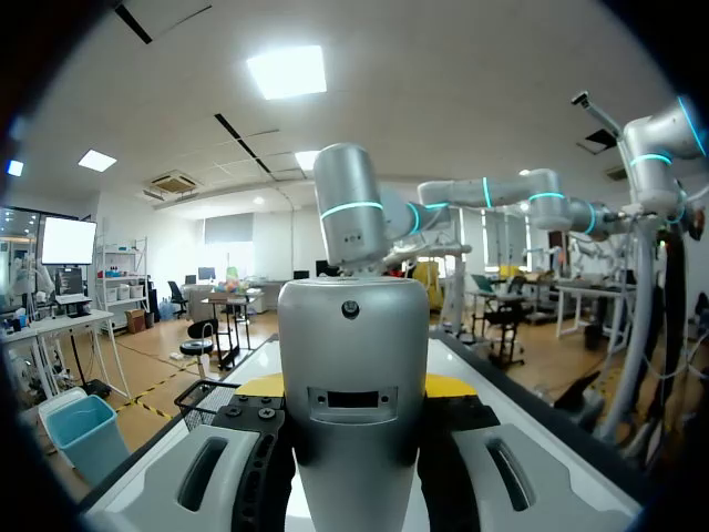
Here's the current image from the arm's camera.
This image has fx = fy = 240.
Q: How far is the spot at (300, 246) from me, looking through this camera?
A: I'd say 4785 mm.
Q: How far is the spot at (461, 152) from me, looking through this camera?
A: I'd say 2810 mm.
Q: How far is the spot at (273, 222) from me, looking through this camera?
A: I'd say 4759 mm.
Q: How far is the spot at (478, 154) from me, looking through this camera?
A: I'd say 2796 mm.
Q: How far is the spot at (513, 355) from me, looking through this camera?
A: I'd say 2072 mm.
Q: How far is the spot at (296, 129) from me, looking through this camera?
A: I'd say 2292 mm.
